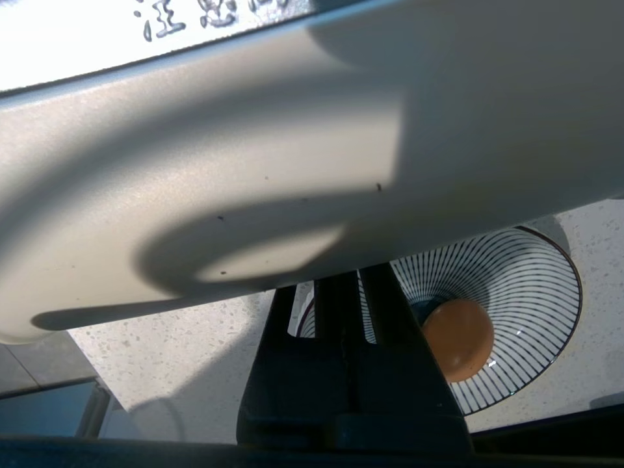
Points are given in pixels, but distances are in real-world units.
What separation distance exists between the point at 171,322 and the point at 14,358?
145.0cm

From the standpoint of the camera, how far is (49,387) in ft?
4.664

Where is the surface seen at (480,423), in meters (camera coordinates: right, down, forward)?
(0.151, 0.171, 0.385)

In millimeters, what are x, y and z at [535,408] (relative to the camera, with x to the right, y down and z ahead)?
(198, 155, 382)

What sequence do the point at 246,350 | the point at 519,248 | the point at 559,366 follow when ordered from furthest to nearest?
1. the point at 559,366
2. the point at 246,350
3. the point at 519,248

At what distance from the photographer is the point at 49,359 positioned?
137.5 cm

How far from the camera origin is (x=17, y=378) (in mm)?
1384

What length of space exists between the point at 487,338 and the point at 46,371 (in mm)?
1579

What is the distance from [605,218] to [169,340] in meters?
0.296

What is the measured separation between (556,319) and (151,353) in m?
0.275

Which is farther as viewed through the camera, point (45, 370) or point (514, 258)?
point (45, 370)

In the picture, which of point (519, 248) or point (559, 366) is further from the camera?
point (559, 366)

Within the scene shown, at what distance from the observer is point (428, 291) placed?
27.1 cm

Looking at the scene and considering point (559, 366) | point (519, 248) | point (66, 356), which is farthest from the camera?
point (66, 356)

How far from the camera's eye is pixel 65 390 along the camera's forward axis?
4.638 feet

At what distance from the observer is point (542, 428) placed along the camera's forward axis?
1.302 feet

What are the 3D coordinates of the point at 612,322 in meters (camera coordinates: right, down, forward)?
(0.227, 0.067, 0.329)

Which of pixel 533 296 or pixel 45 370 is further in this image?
pixel 45 370

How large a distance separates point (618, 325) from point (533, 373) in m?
0.088

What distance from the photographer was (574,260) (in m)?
0.291

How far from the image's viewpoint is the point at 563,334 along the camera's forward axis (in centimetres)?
28.5

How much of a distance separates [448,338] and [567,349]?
14.6cm

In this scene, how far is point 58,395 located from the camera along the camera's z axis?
1.402 m
